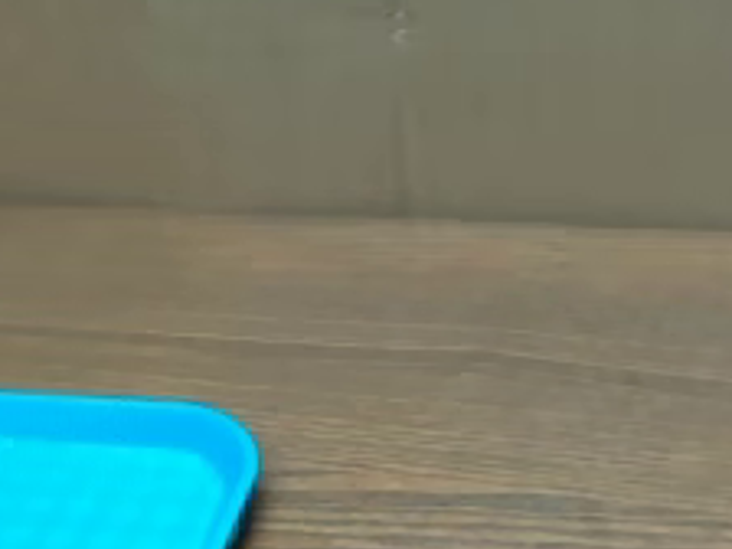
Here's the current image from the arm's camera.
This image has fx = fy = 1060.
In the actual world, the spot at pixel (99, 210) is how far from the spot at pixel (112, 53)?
108 mm.

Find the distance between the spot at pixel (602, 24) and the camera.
578 mm.

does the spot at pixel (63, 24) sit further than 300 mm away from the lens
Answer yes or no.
Yes.

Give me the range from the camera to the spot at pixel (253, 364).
513 mm.

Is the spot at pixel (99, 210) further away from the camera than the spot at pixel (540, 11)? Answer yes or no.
Yes.

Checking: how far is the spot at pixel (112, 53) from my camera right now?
660 mm.

